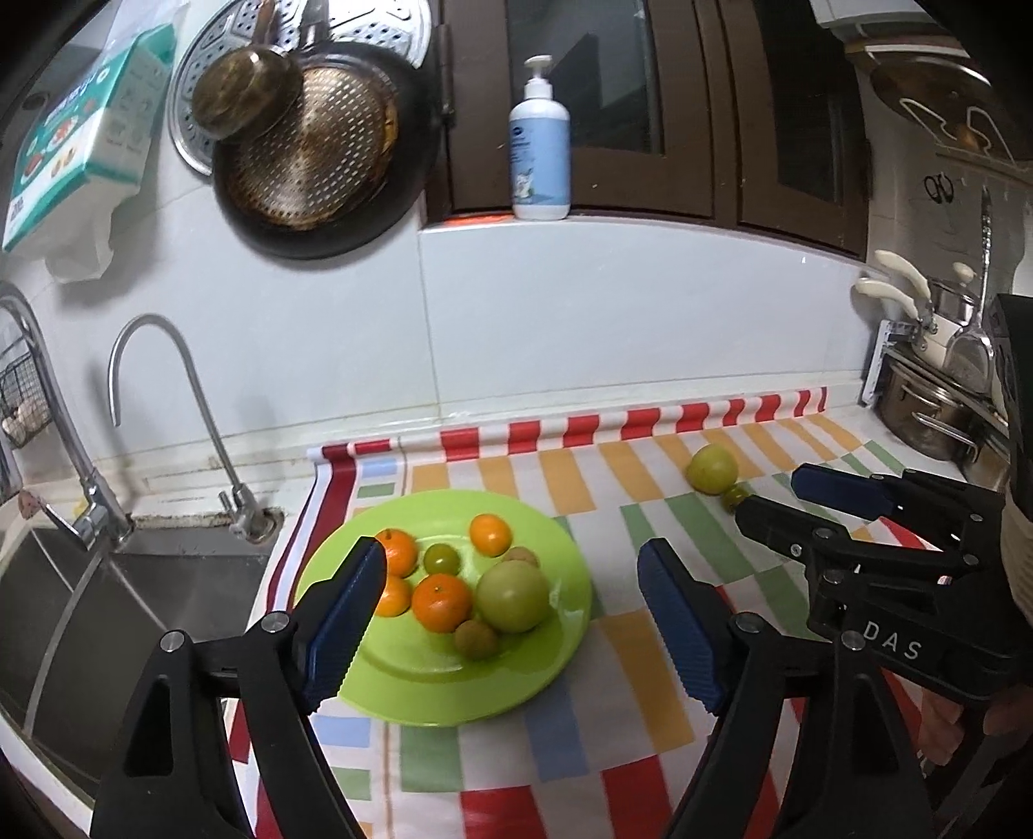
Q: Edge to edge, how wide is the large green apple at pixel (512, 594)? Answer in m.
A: 0.050 meters
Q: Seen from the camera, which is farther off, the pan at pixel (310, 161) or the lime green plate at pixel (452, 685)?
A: the pan
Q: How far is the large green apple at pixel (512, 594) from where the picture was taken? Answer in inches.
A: 9.3 inches
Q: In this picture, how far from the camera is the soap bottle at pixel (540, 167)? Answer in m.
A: 0.322 meters
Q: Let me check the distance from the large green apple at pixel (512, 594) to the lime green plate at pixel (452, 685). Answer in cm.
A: 7.0 centimeters
